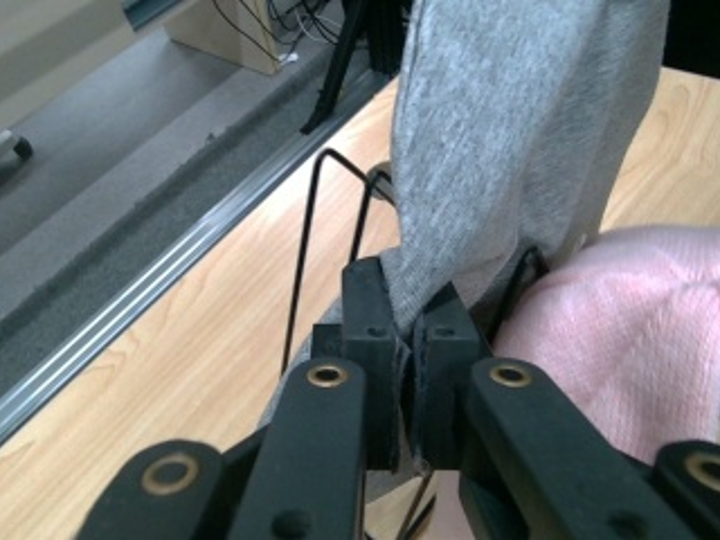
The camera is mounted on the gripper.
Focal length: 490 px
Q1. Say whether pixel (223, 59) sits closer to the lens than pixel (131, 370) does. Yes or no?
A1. No.

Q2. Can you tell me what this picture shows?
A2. A black gripper is pinching a piece of grey fabric above a light wood-grain surface, with a pink knitted item to the right and bent black wires behind.

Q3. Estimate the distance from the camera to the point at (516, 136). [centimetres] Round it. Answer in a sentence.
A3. It's 9cm away.

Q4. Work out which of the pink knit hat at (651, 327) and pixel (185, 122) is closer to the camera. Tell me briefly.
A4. Closer: the pink knit hat at (651, 327)

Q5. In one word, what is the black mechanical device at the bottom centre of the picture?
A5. Gripper

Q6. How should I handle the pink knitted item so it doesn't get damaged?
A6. Lift it gently with a broad, soft grip so the knit doesn't snag or stretch.

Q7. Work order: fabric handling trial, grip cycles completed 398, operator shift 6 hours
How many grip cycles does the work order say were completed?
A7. The work order lists 398 grip cycles completed.

